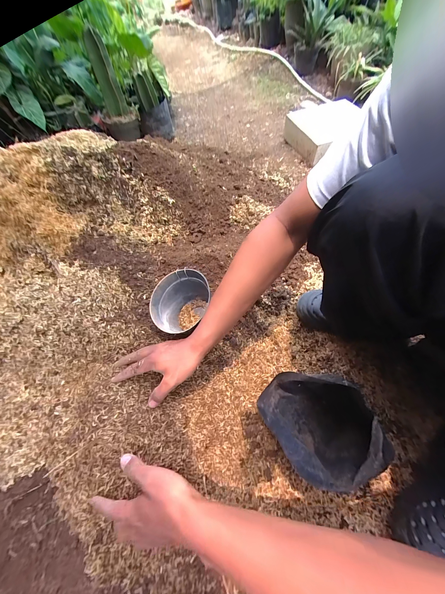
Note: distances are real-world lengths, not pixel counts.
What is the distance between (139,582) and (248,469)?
8.30 inches

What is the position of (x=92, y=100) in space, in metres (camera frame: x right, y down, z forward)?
(-0.739, -1.118, 1.233)

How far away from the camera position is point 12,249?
1.548 ft

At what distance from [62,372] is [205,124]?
1.494 meters

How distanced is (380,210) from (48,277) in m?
0.583

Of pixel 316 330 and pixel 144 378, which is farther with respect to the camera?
pixel 316 330

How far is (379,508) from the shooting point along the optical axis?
383 mm

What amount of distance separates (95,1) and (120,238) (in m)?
1.094

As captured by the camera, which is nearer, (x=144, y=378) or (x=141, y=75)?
(x=144, y=378)

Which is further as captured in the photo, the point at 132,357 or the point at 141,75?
the point at 141,75

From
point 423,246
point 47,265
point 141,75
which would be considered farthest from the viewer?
point 141,75

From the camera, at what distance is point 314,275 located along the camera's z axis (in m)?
0.635

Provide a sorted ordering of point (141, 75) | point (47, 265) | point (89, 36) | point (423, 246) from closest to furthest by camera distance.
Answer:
point (423, 246) → point (47, 265) → point (89, 36) → point (141, 75)

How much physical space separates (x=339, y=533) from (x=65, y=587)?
39.4 cm

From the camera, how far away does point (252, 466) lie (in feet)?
1.317

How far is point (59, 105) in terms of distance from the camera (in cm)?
106.6

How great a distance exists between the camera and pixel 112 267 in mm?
489

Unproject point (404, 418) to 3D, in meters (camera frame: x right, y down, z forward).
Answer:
(0.379, 0.253, 0.452)

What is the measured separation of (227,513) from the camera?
234 millimetres

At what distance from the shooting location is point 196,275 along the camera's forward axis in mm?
450

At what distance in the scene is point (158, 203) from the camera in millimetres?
578

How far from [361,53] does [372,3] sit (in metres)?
0.987

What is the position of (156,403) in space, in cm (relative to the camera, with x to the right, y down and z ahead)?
(-11.4, 18.3, 37.3)
